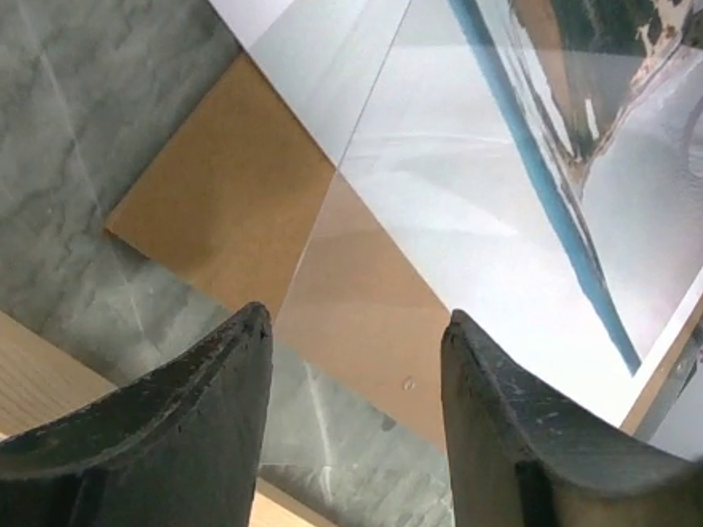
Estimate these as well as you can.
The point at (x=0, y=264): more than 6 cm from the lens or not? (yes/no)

Yes

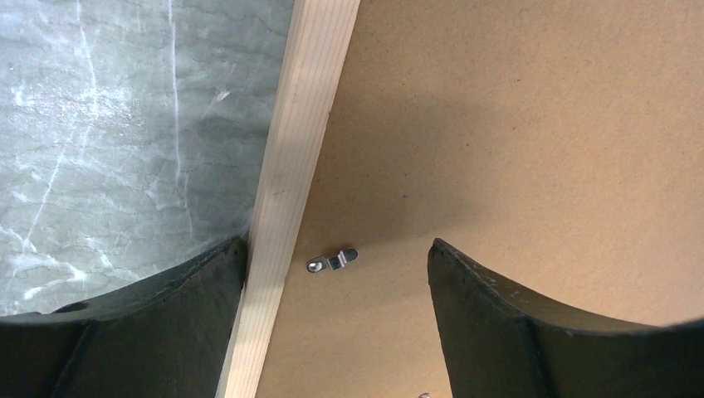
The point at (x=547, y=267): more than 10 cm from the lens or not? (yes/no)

Yes

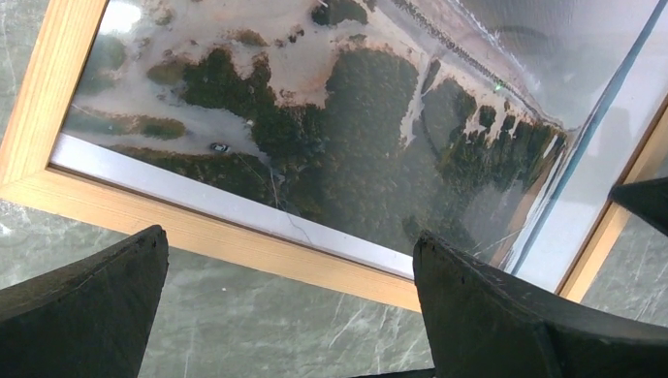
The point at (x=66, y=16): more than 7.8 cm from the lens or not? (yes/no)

Yes

